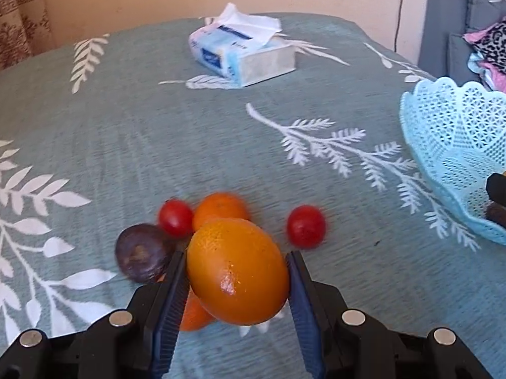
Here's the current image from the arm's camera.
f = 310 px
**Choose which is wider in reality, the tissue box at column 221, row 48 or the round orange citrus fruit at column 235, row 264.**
The tissue box

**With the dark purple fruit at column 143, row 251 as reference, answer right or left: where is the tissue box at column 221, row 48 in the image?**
Right

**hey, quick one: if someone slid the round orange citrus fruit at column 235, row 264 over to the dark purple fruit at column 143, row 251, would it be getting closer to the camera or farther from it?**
Farther

